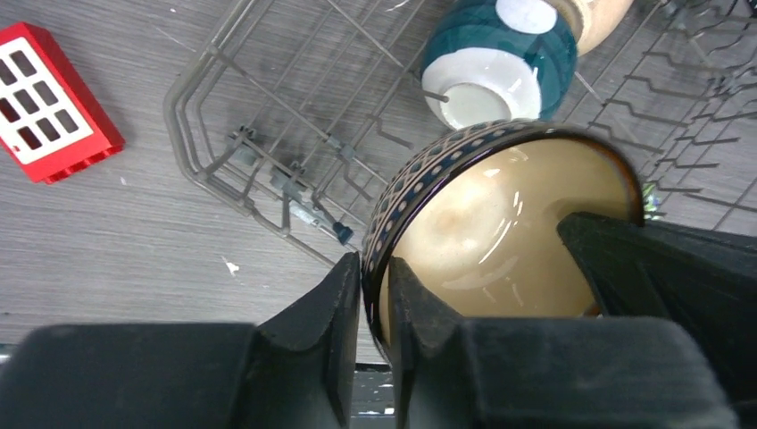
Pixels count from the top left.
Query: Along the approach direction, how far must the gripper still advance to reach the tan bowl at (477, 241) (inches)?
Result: ~1.1 in
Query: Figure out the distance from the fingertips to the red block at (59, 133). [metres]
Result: ~0.285 m
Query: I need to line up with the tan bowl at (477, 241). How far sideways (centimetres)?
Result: right by 5.0 cm
